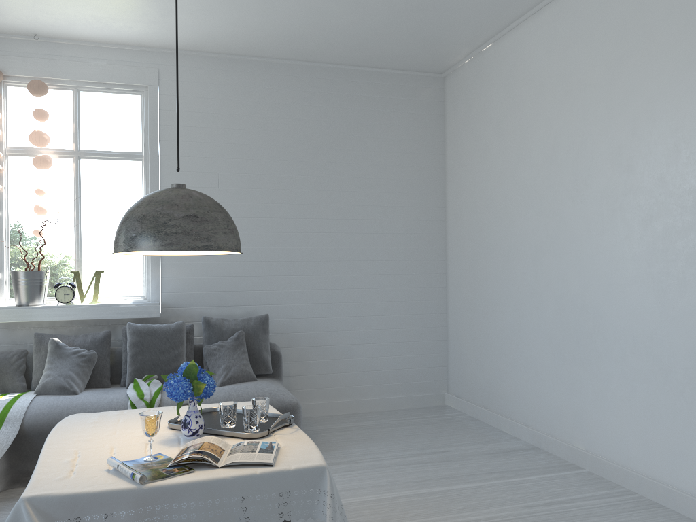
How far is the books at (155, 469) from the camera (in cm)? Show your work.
Edge pixels: (107, 460), (193, 470)
Physical span ≈ 34.4 cm
Span in the image = √((193 - 107)² + (470 - 460)²) = 87 px
Focal length ≈ 600 px
Depth = focal length × physical span / span in the image = 600 × 34.4 / 87 = 237.2 cm
